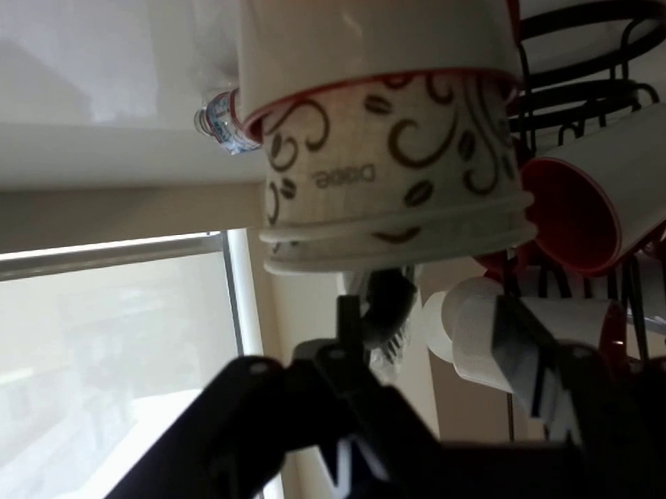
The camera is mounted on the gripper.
farther from camera (the spot at pixel <66, 163> vs the paper cup at <394, 163>)	the spot at pixel <66, 163>
the spot at pixel <12, 342> camera distance	0.90 metres
the spot at pixel <192, 274> observed depth	1.15 metres
nearer to lens (the spot at pixel <491, 242> / the spot at pixel <94, 260>)	the spot at pixel <491, 242>
more distant: the spot at pixel <237, 149> or the spot at pixel <78, 413>	the spot at pixel <78, 413>
